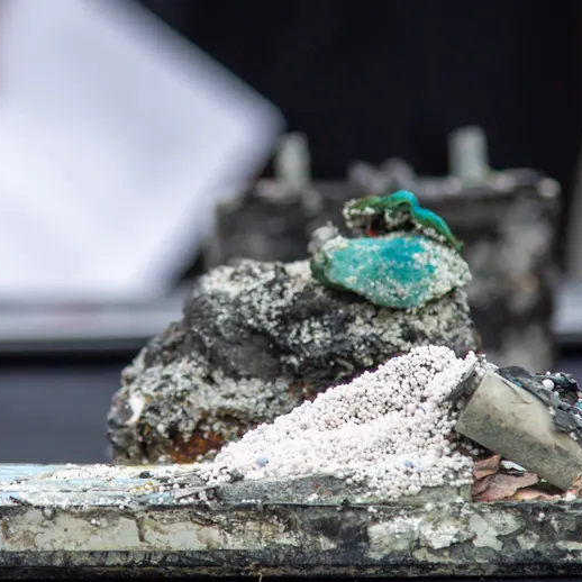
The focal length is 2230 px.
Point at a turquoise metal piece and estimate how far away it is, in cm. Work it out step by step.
Pixel: (391, 254)
Endpoints: (311, 246), (466, 265)
Size in pixels = √((466 − 311)² + (265 − 246)²) = 156 px
Real size ≈ 4.8 cm
Depth = focal length × real size ÷ size in pixels = 2230 × 4.8 ÷ 156 = 68.6 cm
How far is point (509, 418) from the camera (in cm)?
63.2
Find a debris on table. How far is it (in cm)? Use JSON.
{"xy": [216, 517], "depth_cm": 63.1}
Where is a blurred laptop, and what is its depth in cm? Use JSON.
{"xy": [152, 315], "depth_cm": 106.8}
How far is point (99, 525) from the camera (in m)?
0.631
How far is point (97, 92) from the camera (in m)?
1.323
